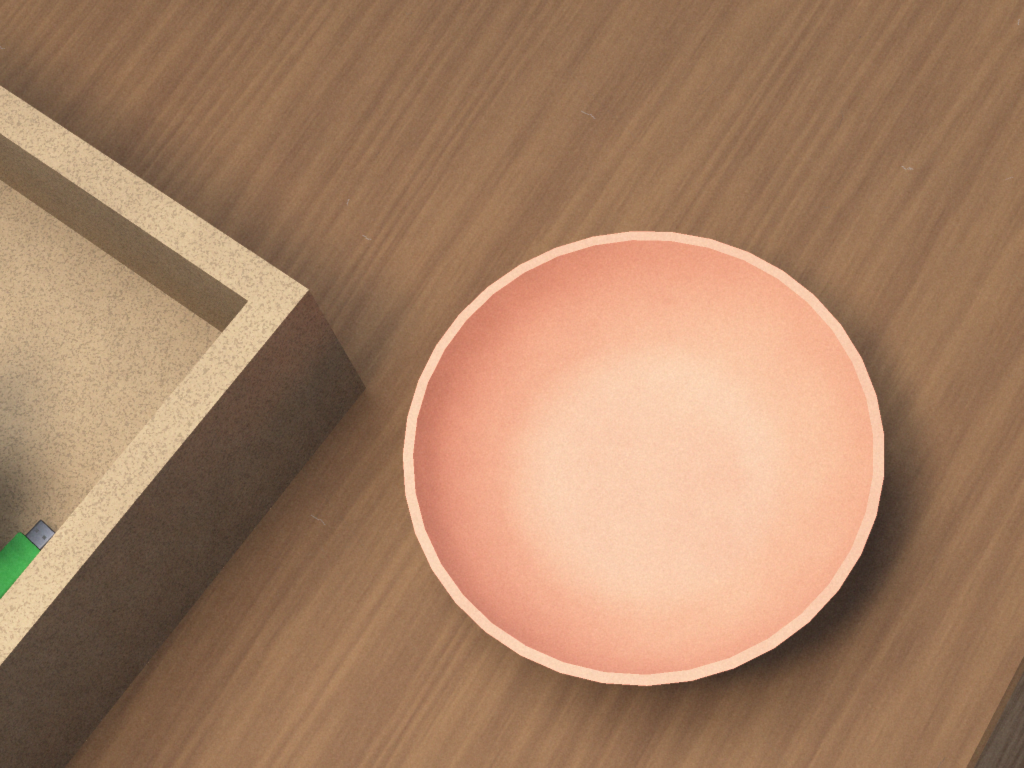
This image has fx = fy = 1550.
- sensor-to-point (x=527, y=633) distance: 43.6 cm
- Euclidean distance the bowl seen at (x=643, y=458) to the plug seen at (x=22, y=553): 19.6 cm
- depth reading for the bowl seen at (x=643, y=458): 47.6 cm
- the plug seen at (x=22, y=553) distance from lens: 48.6 cm
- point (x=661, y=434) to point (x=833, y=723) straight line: 10.0 cm
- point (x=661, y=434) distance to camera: 47.8 cm
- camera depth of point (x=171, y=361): 51.0 cm
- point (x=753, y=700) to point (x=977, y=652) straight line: 6.6 cm
